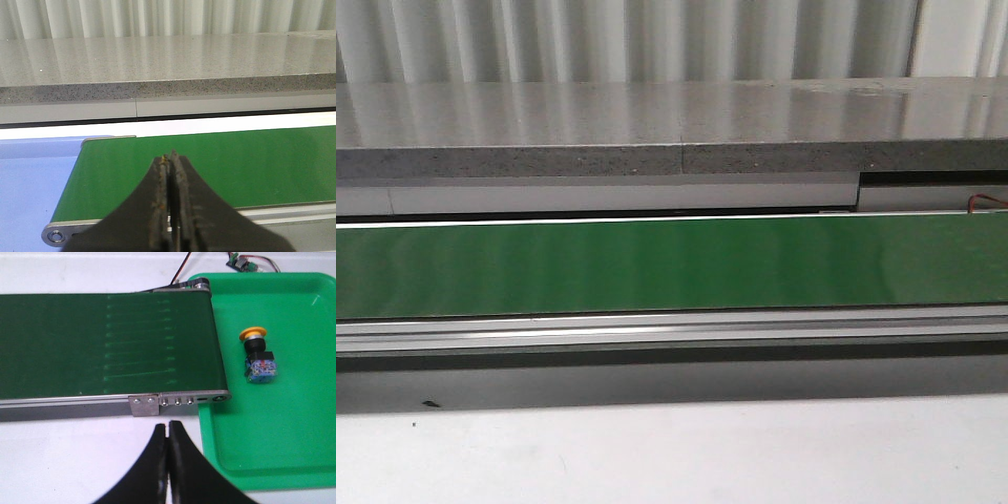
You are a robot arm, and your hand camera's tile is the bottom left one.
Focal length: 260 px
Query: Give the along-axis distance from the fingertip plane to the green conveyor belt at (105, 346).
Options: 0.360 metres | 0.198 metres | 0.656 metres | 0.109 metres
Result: 0.198 metres
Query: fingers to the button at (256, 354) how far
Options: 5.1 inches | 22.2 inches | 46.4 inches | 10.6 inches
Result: 10.6 inches
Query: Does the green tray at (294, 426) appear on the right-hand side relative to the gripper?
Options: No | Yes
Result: Yes
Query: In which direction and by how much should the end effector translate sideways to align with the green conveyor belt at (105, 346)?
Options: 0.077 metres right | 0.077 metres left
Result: 0.077 metres left
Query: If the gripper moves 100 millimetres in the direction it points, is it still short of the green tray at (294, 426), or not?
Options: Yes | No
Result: Yes
